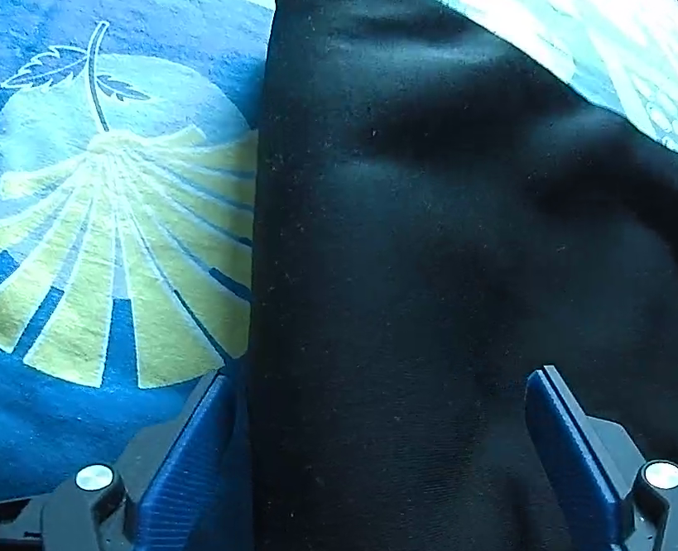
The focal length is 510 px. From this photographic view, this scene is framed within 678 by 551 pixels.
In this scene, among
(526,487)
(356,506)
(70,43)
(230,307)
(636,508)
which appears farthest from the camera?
(70,43)

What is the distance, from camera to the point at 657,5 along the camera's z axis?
2.635ft

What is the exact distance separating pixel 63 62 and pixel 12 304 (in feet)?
0.344

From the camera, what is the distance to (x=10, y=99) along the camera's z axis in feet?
0.505

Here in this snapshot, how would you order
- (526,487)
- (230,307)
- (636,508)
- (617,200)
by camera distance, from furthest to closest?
(617,200), (230,307), (526,487), (636,508)

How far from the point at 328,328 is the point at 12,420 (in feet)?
0.298

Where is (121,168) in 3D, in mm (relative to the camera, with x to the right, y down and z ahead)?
(-76, -36, 162)

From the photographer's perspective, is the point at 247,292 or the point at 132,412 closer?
the point at 132,412

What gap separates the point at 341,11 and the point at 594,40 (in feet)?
1.309

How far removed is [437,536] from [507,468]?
33 mm

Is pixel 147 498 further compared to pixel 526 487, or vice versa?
pixel 526 487

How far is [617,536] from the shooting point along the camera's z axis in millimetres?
64

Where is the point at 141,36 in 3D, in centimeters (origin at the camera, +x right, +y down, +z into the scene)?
(-8.8, -10.2, 19.4)

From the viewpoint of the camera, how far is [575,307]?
7.08 inches

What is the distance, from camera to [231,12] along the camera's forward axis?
225 millimetres

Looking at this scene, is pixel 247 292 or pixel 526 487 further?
pixel 247 292

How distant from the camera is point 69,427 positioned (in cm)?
11.9

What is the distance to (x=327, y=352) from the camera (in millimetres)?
128

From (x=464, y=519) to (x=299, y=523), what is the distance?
0.146ft

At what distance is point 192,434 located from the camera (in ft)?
0.307

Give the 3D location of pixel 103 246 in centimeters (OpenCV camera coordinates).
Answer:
(-7.4, -0.8, 14.7)

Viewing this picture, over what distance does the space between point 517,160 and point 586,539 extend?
14.9cm

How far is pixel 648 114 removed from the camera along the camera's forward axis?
0.408 metres
